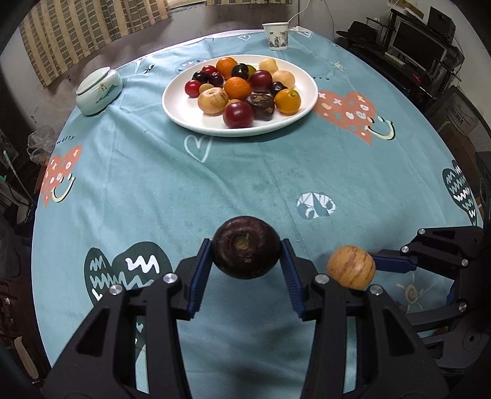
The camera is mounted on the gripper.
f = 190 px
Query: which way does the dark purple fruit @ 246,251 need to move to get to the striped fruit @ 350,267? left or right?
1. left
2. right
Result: 2
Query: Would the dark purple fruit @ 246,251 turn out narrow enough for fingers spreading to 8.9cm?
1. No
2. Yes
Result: 2
